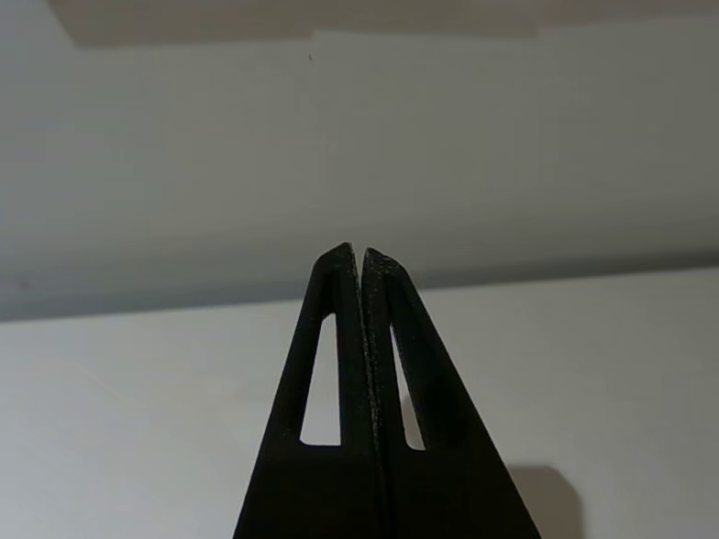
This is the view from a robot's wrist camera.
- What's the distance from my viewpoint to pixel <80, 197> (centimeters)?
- 27 centimeters.
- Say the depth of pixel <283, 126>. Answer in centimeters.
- 26 centimeters.
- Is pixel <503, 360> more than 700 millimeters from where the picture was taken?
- No.
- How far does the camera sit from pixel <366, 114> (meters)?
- 0.26 meters.
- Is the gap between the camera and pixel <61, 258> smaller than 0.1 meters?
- No.
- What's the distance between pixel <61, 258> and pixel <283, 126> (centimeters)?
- 14 centimeters.
